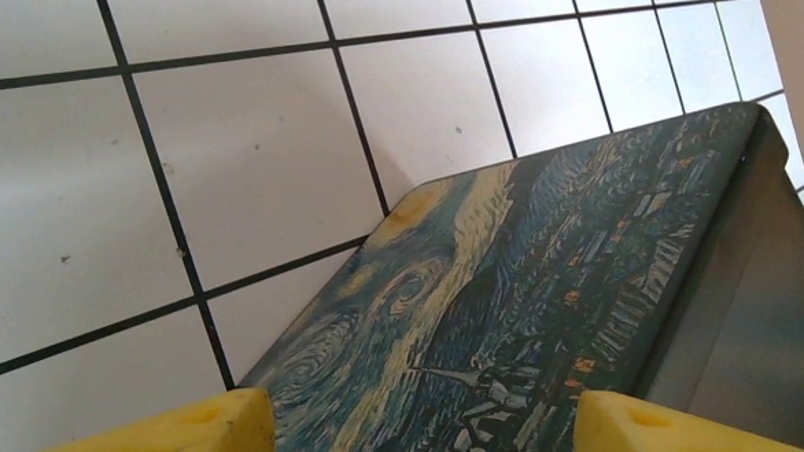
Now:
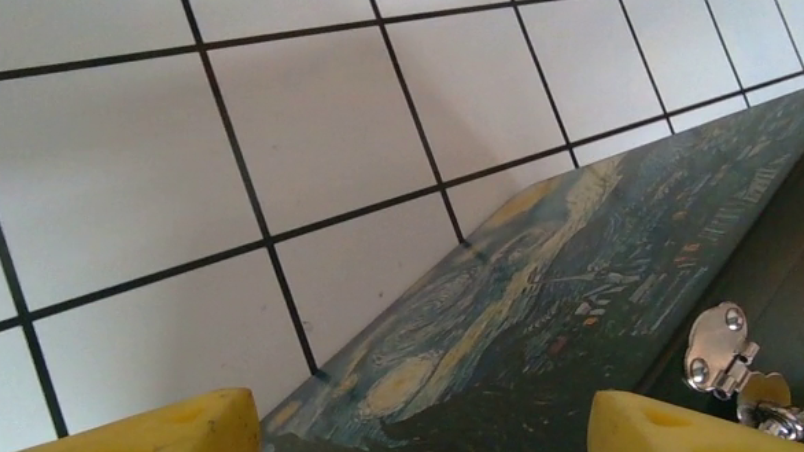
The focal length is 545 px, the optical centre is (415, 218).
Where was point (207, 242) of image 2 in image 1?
[46, 59]
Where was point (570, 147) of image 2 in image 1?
[476, 28]
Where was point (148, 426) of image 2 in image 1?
on the gripper
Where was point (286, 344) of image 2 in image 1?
[140, 185]
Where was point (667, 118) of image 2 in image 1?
[578, 18]
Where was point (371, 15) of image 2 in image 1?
out of view
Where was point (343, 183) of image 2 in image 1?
[220, 21]
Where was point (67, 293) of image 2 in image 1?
out of view
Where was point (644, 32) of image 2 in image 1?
out of view
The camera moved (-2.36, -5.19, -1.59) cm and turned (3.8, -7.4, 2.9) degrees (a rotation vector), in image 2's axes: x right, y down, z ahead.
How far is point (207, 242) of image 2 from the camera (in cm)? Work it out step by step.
Match in image 1: (46, 59)
Lens distortion: small
With the camera's turn undone = (46, 59) rotated by (-3.8, 7.4, -2.9) degrees = (140, 123)
Shift in y = 123 - 242 = -119 px
Pixels from centre = 123 - 218 = -95 px
Depth = (focal length * move down - pixels from centre * move ahead) / shift = (545 * (-5.19) - (-95) * (-1.59)) / (-119) = (-2828.55 - 151.05) / (-119) = -2979.6 / (-119) = 25.0 cm
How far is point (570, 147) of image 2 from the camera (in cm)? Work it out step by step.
Match in image 1: (476, 28)
Lens distortion: small
With the camera's turn undone = (476, 28) rotated by (-3.8, 7.4, -2.9) degrees = (538, 59)
Shift in y = 59 - 147 = -88 px
Pixels from centre = 59 - 218 = -159 px
Depth = (focal length * move down - pixels from centre * move ahead) / shift = (545 * (-5.19) - (-159) * (-1.59)) / (-88) = (-2828.55 - 252.81) / (-88) = -3081.36 / (-88) = 35.0 cm
